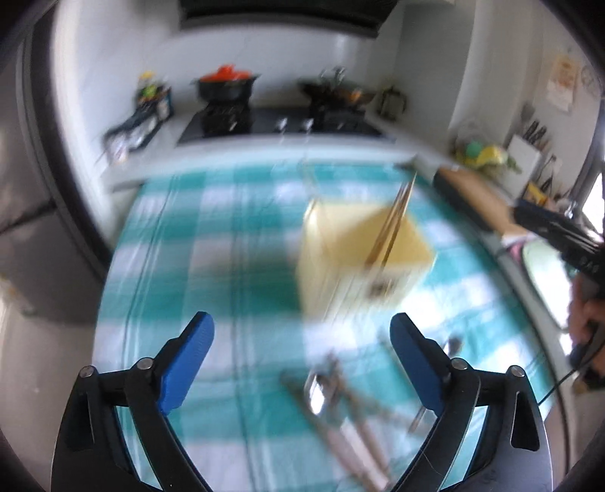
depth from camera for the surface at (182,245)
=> Around 40.1 centimetres.
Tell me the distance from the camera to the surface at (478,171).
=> 69.5 centimetres or so.
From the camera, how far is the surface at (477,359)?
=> 28.7 centimetres or so.
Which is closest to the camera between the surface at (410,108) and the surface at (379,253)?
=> It looks like the surface at (379,253) is nearer.
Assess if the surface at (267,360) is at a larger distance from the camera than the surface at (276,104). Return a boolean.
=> False
